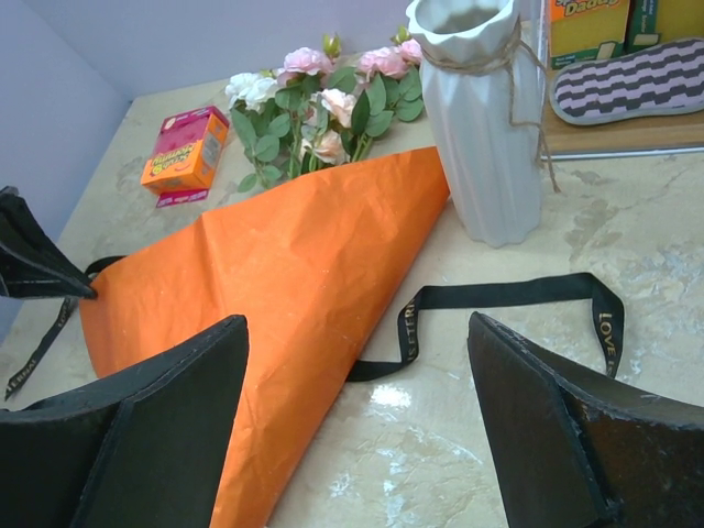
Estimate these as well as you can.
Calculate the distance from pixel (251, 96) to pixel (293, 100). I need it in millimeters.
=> approx. 83 mm
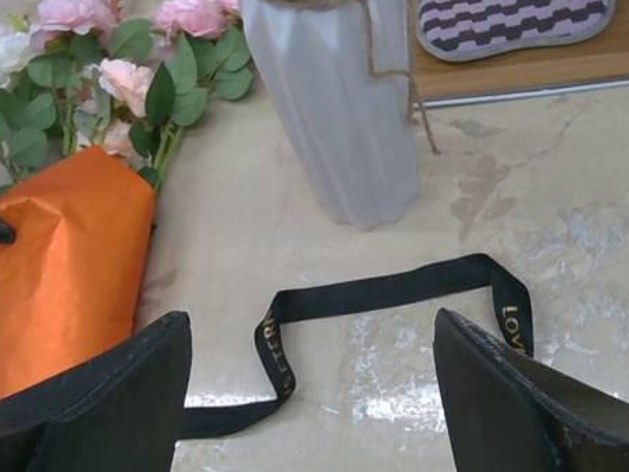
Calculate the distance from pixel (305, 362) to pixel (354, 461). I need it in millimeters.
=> approx. 75 mm
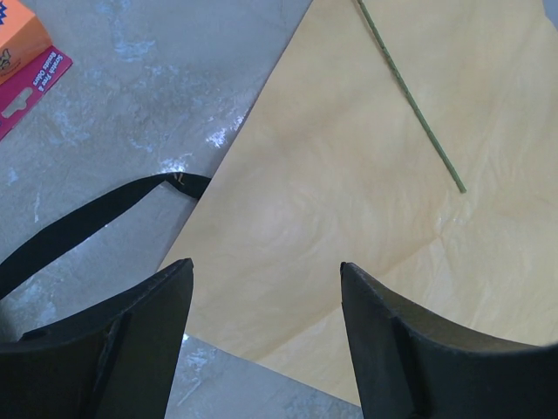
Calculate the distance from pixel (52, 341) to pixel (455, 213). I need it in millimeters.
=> approx. 422 mm
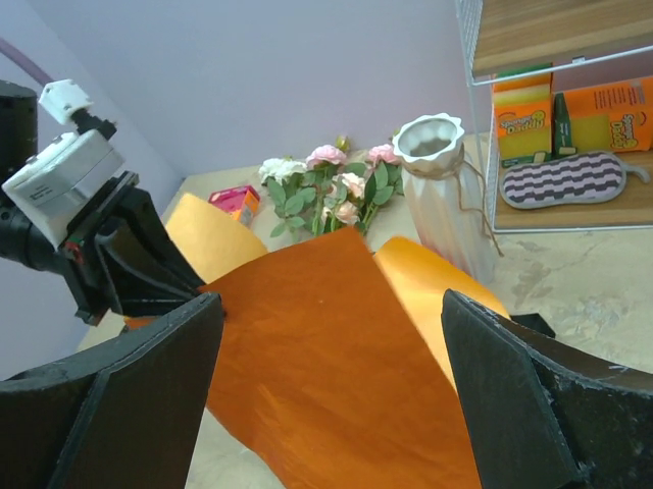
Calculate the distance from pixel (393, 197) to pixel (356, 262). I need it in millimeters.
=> approx. 458 mm
